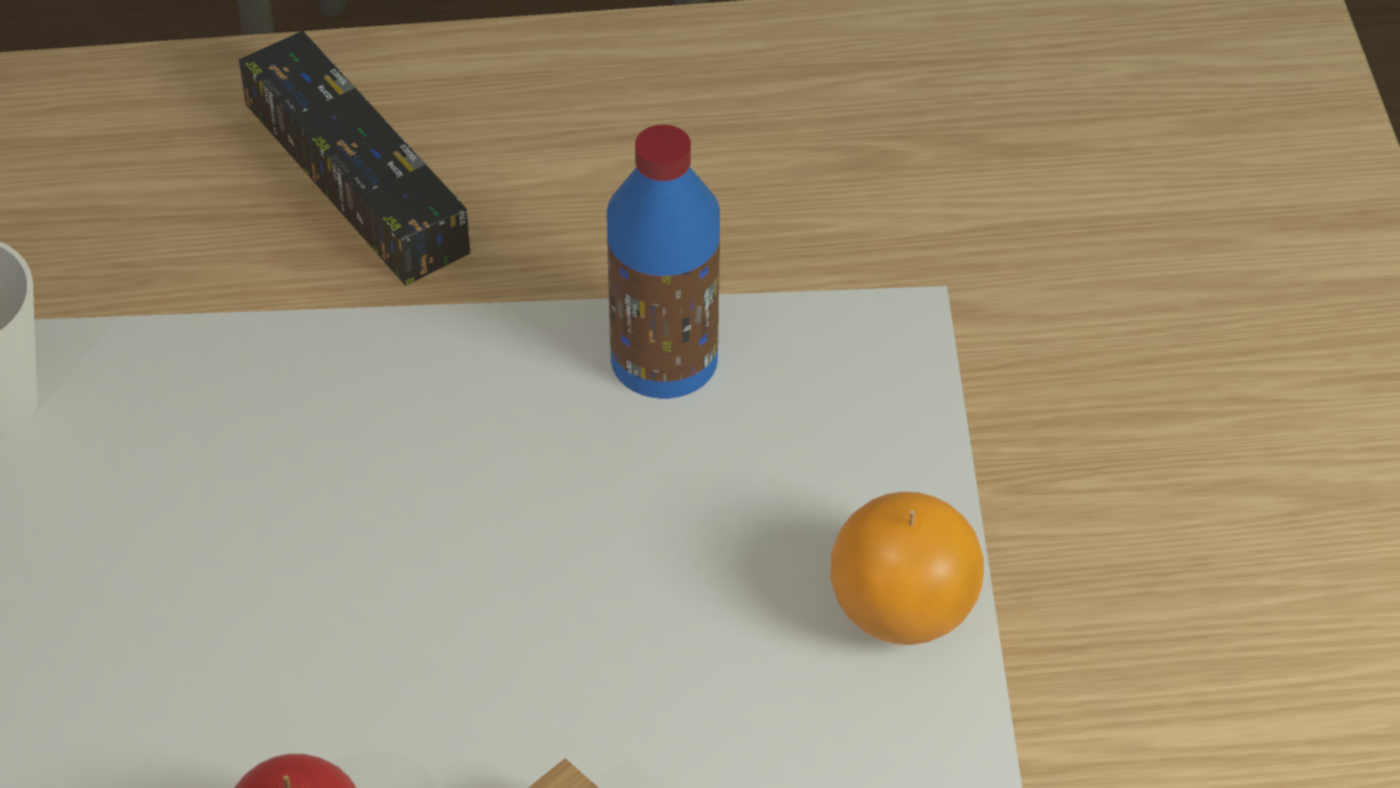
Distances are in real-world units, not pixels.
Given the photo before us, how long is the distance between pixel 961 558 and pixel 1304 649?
0.198 metres

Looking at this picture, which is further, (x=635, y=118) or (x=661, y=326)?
(x=635, y=118)

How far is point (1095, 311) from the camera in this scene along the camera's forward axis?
1699 mm

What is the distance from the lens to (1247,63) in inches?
72.39

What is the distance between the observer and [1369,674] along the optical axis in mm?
1531

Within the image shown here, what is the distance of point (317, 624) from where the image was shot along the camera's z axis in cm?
154.8

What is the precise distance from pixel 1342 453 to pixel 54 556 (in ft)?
2.354

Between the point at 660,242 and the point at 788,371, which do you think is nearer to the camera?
the point at 660,242

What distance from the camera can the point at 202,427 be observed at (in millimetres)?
1637

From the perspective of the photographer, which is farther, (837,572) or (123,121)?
(123,121)

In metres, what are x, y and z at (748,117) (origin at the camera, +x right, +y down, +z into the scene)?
(0.030, -0.172, 1.804)

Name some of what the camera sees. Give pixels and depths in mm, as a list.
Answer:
- box (355,158): 1722 mm

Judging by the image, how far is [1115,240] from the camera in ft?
5.698

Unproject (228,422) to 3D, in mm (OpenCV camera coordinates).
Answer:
(-267, 16, 1639)

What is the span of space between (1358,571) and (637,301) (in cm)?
42.0

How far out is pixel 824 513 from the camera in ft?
5.246

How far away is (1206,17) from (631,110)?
38.0 cm

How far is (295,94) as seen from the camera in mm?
1757
